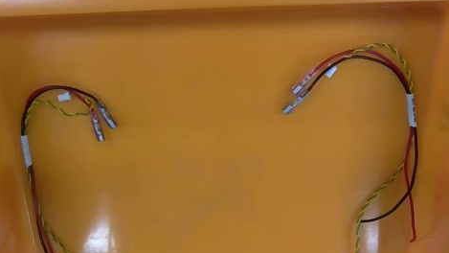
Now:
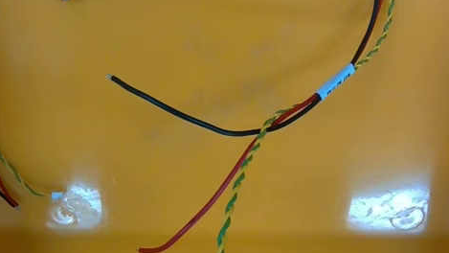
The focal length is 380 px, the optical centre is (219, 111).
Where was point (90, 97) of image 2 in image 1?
[117, 199]
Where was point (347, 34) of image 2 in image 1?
[288, 157]
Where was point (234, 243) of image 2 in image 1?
out of view
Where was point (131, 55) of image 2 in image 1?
[144, 172]
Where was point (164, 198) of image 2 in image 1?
out of view
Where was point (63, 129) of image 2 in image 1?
[98, 220]
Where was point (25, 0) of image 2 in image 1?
[74, 141]
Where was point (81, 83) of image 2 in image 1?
[111, 191]
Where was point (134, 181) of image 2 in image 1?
out of view
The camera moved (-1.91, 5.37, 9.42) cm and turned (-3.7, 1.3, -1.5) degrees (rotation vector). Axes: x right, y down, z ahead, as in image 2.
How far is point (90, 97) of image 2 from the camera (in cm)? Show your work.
Same point in image 1: (117, 199)
Lens distortion: small
Corrected for the turn = (117, 199) rotated by (3.7, -1.3, 1.5) degrees = (107, 171)
Disparity in y = 171 - 97 = 74 px
Pixels from centre = 171 - 111 = 60 px
Depth = (focal length * move down - pixels from centre * move ahead) / disparity = (380 * 5.37 - 60 * 9.42) / 74 = (2040.6 - 565.2) / 74 = 1475.4 / 74 = 19.9 cm
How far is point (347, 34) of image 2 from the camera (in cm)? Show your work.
Same point in image 1: (288, 157)
Lens distortion: small
Corrected for the turn = (288, 157) rotated by (3.7, -1.3, 1.5) degrees = (278, 134)
Disparity in y = 134 - 34 = 100 px
Pixels from centre = 134 - 111 = 23 px
Depth = (focal length * move down - pixels from centre * move ahead) / disparity = (380 * 5.37 - 23 * 9.42) / 100 = (2040.6 - 216.66) / 100 = 1823.94 / 100 = 18.2 cm
